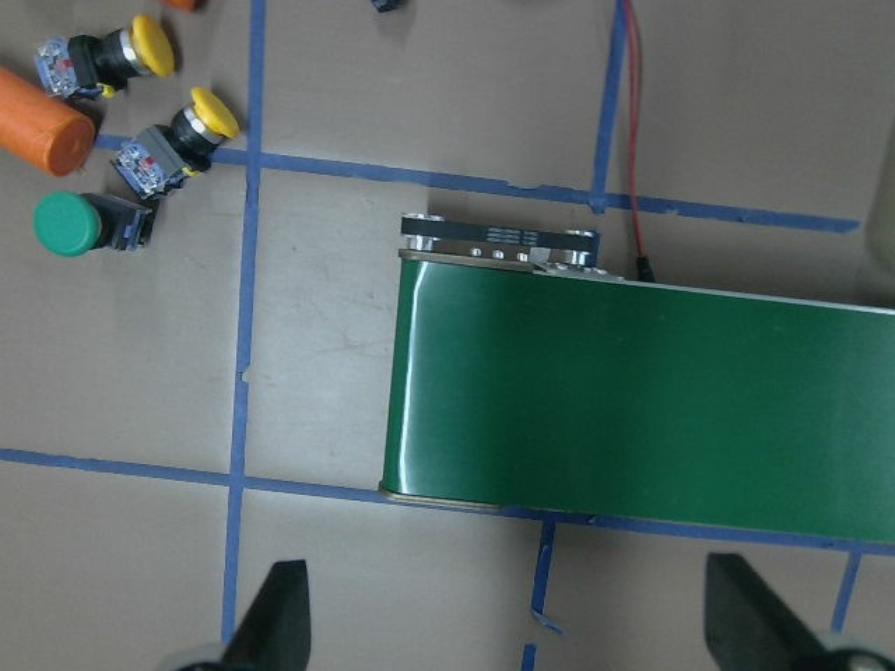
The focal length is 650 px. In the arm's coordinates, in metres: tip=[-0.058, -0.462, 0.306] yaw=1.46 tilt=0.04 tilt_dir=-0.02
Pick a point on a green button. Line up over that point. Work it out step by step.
Green button: at (66, 220)
Going straight down, the gripper lands at: (472, 370)
Gap right in the picture ≈ -0.237 m
Gap up in the picture ≈ 0.096 m
Picture right, in the arm's axes = (cos(yaw), sin(yaw)) = (cos(1.46), sin(1.46)) = (0.111, 0.994)
Picture up, in the arm's axes = (-sin(yaw), cos(yaw)) = (-0.994, 0.111)
Move = gap right × picture right + gap up × picture up = -0.237 × (0.111, 0.994) + 0.096 × (-0.994, 0.111) = (-0.122, -0.225) m
Target = tip + move = (-0.058, -0.462) + (-0.122, -0.225) = (-0.180, -0.687) m
Length of the move = √((-0.122)² + (-0.225)²) = 0.256 m
Lined up before the move (within 0.02 m)? 0.256 ≥ 0.02, so no
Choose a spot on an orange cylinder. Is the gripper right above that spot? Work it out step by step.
Orange cylinder: at (42, 129)
Going straight down, the gripper lands at: (472, 370)
Gap right in the picture ≈ -0.263 m
Gap up in the picture ≈ 0.154 m
Picture right, in the arm's axes = (cos(yaw), sin(yaw)) = (cos(1.46), sin(1.46)) = (0.111, 0.994)
Picture up, in the arm's axes = (-sin(yaw), cos(yaw)) = (-0.994, 0.111)
Move = gap right × picture right + gap up × picture up = -0.263 × (0.111, 0.994) + 0.154 × (-0.994, 0.111) = (-0.182, -0.244) m
Target = tip + move = (-0.058, -0.462) + (-0.182, -0.244) = (-0.240, -0.706) m
Length of the move = √((-0.182)² + (-0.244)²) = 0.304 m
Lined up (within 0.02 m)? 0.304 ≥ 0.02, so no
